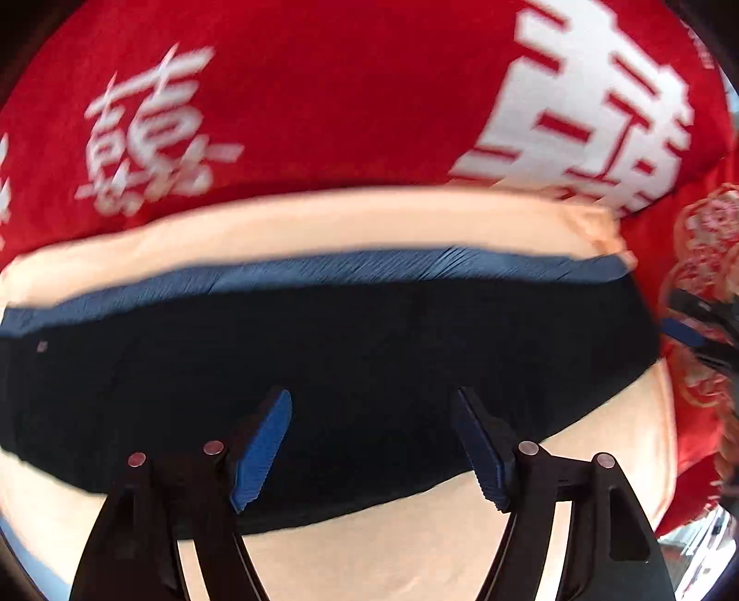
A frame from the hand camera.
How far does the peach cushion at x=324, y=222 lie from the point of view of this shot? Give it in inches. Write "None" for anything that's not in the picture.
10 in
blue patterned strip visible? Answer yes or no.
Yes
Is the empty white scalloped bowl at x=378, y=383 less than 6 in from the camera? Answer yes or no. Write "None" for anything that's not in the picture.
None
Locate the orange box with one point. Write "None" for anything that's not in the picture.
None
